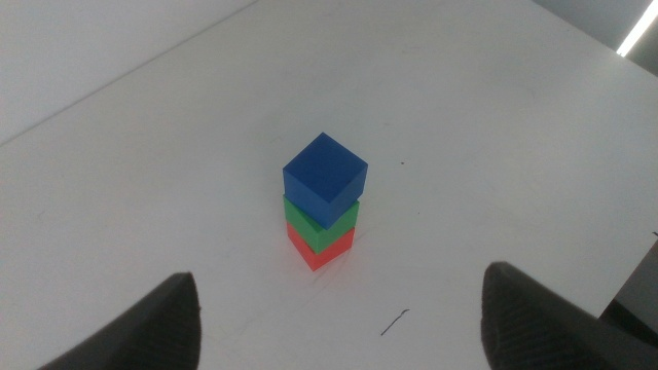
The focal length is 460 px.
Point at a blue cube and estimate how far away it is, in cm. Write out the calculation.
Pixel: (325, 171)
Opposite edges: (300, 207), (348, 150)
Span in pixels = sqrt((348 - 300)^2 + (207 - 150)^2) = 75 px
Actual span ≈ 6.5 cm
Depth = focal length * actual span / span in pixels = 460 * 6.5 / 75 = 39.9 cm
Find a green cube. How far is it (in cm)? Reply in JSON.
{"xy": [319, 236], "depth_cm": 41.1}
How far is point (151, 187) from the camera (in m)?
0.555
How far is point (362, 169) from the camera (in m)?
0.375
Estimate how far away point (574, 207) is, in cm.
53.1
